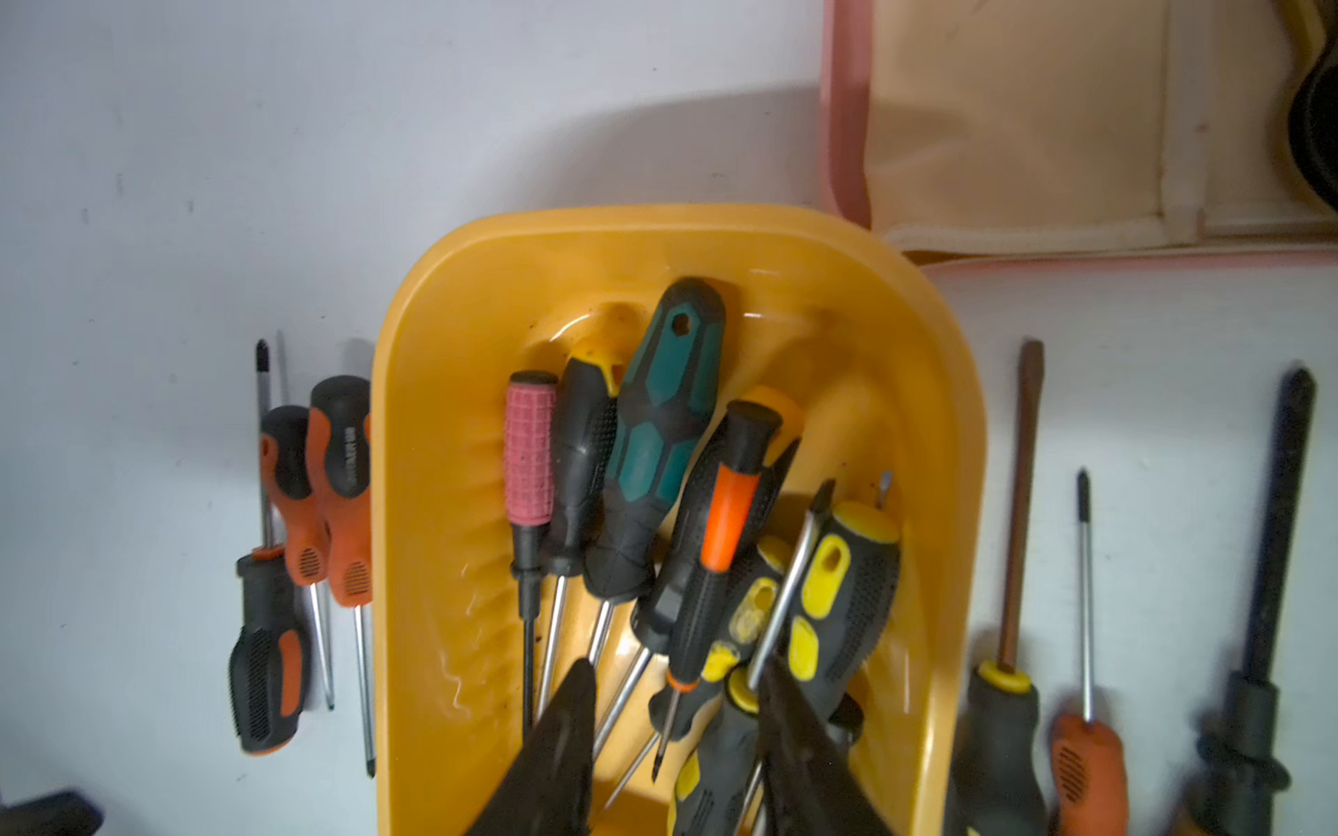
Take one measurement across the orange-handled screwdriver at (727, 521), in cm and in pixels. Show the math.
True size ≈ 9.3 cm
Opposite edges: (686, 692), (757, 403)
Apparent size = √((757 − 686)² + (692 − 403)²) = 298 px
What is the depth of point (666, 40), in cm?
17.1
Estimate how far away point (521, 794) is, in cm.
6.3
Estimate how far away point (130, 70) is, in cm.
25.9
